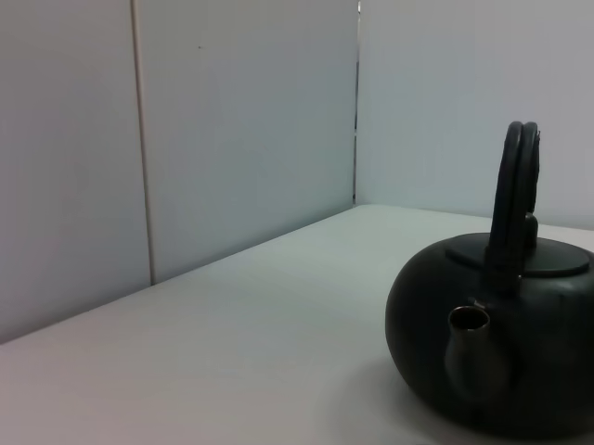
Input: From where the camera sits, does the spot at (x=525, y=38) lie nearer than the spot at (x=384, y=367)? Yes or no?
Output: No
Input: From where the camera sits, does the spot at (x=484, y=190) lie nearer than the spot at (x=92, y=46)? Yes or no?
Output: No
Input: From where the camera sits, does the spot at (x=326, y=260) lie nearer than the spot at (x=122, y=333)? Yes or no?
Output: No
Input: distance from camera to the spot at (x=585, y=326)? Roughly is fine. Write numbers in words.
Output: Two hundred fifty-eight millimetres
